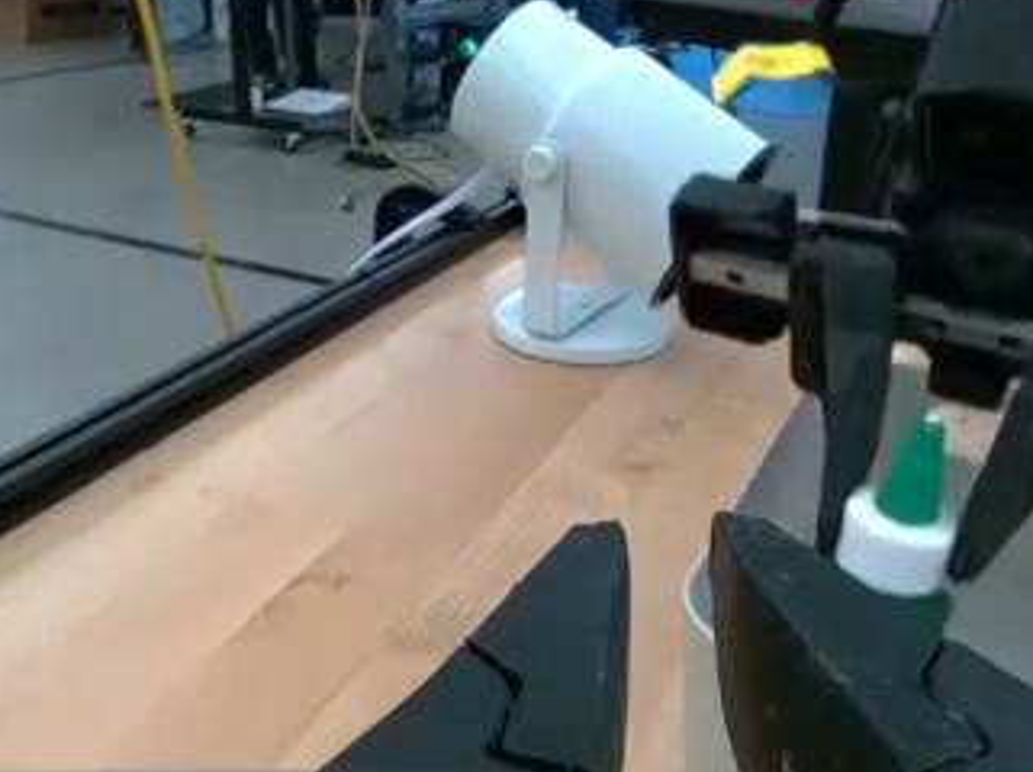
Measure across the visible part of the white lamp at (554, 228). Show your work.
Real span ~ 17.0 cm
Opposite edges: (499, 338), (642, 57)
Apparent span = sqrt((642 - 499)**2 + (338 - 57)**2) = 315 px
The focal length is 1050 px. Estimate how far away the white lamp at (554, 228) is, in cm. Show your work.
Depth = focal length * real span / apparent span = 1050 * 17.0 / 315 = 56.7 cm
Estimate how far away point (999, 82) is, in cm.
25.1
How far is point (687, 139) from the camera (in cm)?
52.6
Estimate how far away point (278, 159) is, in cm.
372.5
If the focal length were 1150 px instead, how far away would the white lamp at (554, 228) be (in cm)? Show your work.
Depth = focal length * real span / apparent span = 1150 * 17.0 / 315 = 62.1 cm
